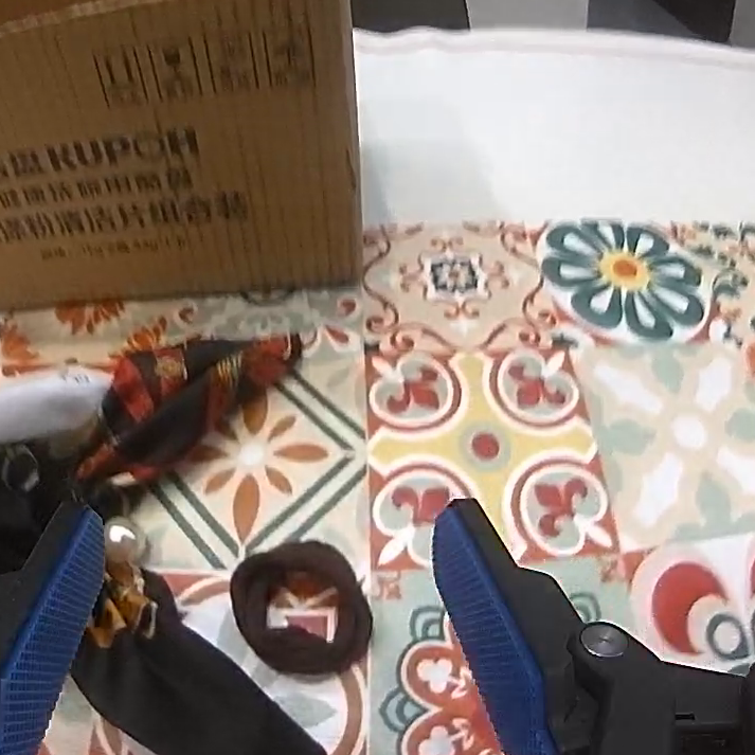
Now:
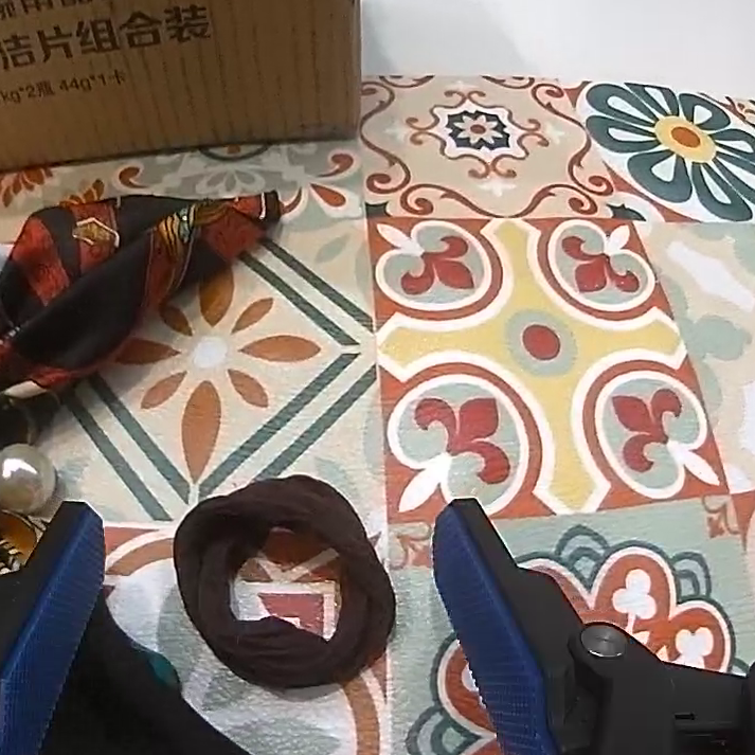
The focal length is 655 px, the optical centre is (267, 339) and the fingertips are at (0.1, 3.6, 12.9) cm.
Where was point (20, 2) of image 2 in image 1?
[105, 185]
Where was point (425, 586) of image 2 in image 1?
[396, 609]
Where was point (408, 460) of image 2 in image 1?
[385, 529]
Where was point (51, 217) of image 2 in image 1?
[138, 359]
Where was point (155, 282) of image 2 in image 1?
[213, 405]
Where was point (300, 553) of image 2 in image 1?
[313, 590]
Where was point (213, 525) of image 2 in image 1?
[255, 571]
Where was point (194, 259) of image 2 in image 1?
[240, 388]
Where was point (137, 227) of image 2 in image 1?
[199, 364]
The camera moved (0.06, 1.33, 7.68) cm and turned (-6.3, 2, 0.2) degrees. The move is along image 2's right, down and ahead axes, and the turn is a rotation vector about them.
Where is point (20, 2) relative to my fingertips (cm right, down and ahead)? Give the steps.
Match in image 1: (105, 185)
Lens distortion: too large to triangulate
Depth ~ 17.5 cm
Right of the camera ~ -7.8 cm
Down from the camera ~ -10.6 cm
From the fingertips = (right, down, depth) - fingertips = (-7.8, -10.6, 17.5) - (0.1, 3.6, 12.9) = (-7.9, -14.2, 4.6) cm
Would closing now pinch that exact spot? no
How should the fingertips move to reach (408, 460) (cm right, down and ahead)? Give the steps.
Match in image 1: (385, 529)
Lens distortion: too large to triangulate
Depth ~ 15.0 cm
Right of the camera = (x - centre x) * depth / focal length = (408 - 267) * 15.0 / 655 = 3.2 cm
Down from the camera = (y - centre y) * depth / focal length = (460 - 339) * 15.0 / 655 = 2.8 cm
From the fingertips = (right, down, depth) - fingertips = (3.2, 2.8, 15.0) - (0.1, 3.6, 12.9) = (3.1, -0.8, 2.1) cm
Would closing now pinch that exact spot? no
